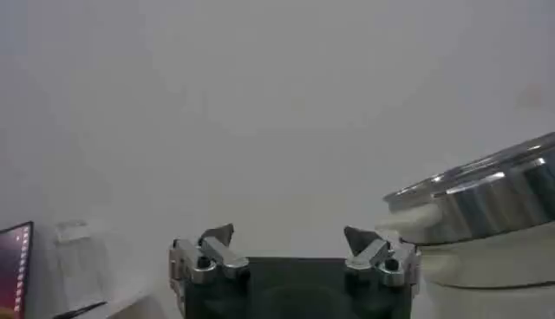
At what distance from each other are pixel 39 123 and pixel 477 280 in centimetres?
95.4

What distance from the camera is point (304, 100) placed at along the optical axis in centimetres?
72.4

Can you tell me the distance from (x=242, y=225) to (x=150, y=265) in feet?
0.78

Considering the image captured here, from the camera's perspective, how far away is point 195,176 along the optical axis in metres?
0.69

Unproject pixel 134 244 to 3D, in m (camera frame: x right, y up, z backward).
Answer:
(-0.336, -0.203, -0.680)

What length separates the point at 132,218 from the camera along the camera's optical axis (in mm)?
686

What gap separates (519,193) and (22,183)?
98.5 centimetres

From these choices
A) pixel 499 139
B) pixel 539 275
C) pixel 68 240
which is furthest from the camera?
pixel 499 139

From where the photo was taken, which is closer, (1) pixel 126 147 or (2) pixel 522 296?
(2) pixel 522 296

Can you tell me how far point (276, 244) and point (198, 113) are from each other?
37.1 centimetres

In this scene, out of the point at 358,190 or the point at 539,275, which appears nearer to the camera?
the point at 539,275

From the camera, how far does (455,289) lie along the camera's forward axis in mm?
371

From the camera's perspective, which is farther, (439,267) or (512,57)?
(512,57)

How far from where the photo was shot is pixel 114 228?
685 millimetres

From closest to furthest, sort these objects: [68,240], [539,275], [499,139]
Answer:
[539,275] → [68,240] → [499,139]

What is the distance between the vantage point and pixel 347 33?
769mm

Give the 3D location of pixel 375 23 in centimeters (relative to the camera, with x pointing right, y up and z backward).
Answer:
(27.3, 37.3, -78.1)

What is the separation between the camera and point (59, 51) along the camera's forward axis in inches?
28.70

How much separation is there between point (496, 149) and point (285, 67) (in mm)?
611

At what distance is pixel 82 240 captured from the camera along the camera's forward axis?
667mm

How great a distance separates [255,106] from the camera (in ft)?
2.33

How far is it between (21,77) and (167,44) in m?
0.39

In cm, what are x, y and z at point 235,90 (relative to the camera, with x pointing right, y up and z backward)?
(-10.0, 17.2, -71.3)
